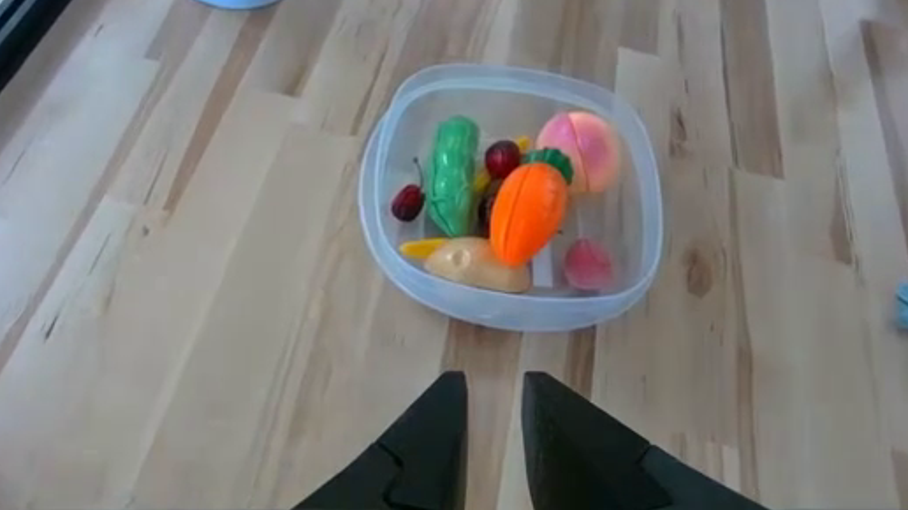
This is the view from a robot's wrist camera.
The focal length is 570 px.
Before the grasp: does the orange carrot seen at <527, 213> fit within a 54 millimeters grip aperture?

yes

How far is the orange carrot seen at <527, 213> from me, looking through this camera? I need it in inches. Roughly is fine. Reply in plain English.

The orange carrot seen at <527, 213> has a depth from the camera of 12 inches.

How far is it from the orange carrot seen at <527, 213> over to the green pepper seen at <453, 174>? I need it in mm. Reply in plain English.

Between the orange carrot seen at <527, 213> and the green pepper seen at <453, 174>, the distance is 57 millimeters.

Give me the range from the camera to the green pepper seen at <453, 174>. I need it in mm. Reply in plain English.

Measured from the camera, the green pepper seen at <453, 174> is 335 millimeters away.

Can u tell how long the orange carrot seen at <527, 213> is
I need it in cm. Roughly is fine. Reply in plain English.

Measured end to end, the orange carrot seen at <527, 213> is approximately 6 centimeters.

